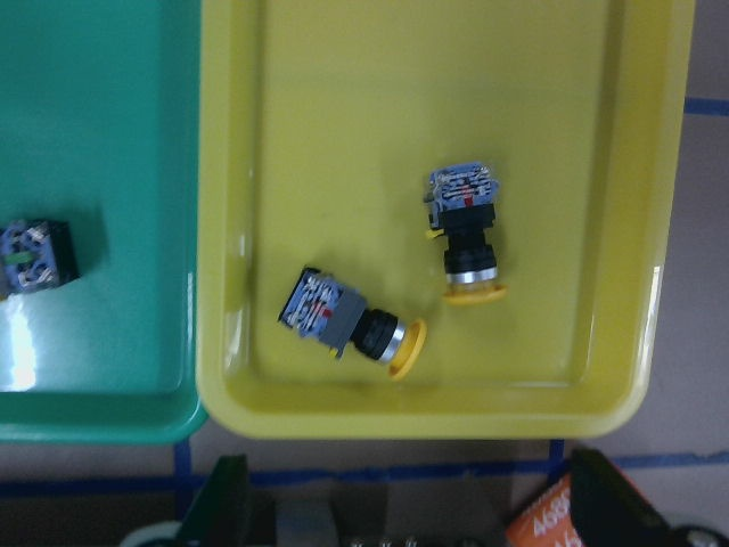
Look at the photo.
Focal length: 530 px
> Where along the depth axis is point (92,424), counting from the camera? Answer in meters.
about 0.281m
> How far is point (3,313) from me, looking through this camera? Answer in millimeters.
about 287mm
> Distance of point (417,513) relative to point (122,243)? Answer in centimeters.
about 24.4cm
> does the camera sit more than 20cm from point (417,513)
yes
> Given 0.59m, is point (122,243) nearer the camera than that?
yes
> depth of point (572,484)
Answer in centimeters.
about 14.5cm
